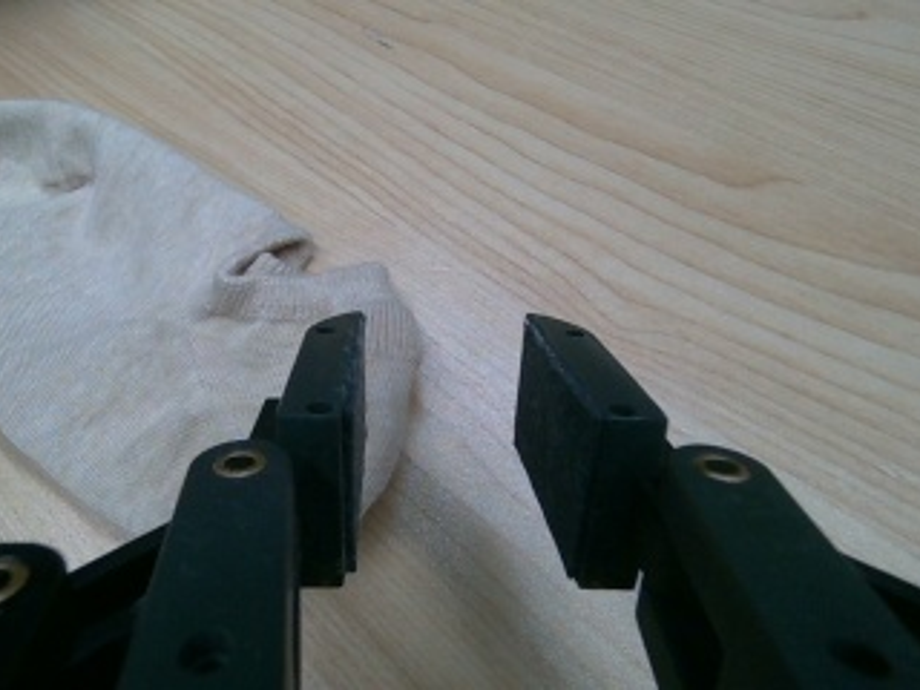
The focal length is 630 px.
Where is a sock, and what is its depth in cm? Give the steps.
Location: (107, 288)
Opposite edges: (53, 478), (220, 183)
Size in pixels = sqrt((220 - 53)^2 + (478 - 183)^2) = 339 px
Physical size: about 8.8 cm
Distance from the camera = focal length * physical size / size in pixels = 630 * 8.8 / 339 = 16.4 cm
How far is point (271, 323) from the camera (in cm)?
15.0
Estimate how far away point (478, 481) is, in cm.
13.1
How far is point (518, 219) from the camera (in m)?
0.17
